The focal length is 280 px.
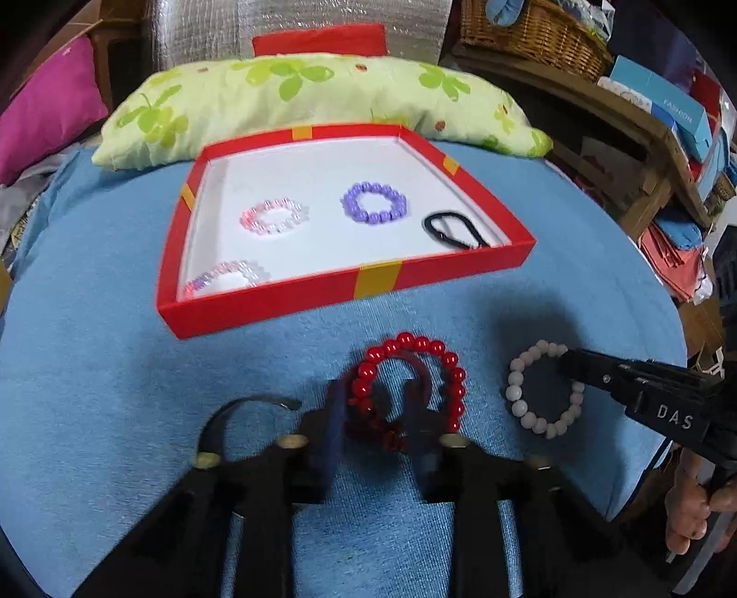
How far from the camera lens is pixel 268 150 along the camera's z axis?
291 millimetres

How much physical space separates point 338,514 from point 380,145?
0.382 meters

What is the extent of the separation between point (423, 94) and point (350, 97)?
0.107m

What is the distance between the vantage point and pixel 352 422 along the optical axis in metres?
0.131

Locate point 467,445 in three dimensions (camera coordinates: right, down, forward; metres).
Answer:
(0.030, 0.039, 0.075)

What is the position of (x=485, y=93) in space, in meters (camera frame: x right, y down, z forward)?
(0.206, -0.390, 0.349)

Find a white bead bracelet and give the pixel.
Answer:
(529, 405)

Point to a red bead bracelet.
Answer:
[414, 368]

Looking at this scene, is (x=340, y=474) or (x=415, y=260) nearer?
(x=340, y=474)

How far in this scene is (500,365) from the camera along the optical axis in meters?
0.157

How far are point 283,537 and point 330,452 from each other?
36 millimetres

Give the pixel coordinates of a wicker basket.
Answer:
(529,32)

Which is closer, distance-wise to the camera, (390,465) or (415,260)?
(390,465)

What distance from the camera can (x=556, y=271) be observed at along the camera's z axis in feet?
0.726

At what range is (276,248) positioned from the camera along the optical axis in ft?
0.622

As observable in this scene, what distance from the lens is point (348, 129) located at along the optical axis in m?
0.310

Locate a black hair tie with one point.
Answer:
[452, 229]

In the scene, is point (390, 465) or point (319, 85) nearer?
point (390, 465)

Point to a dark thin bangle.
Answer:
(240, 414)

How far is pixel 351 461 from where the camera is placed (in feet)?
0.396

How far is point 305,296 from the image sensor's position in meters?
0.153

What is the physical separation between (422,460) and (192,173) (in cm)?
29.5

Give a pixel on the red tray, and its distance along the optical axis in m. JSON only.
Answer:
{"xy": [286, 303], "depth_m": 0.151}
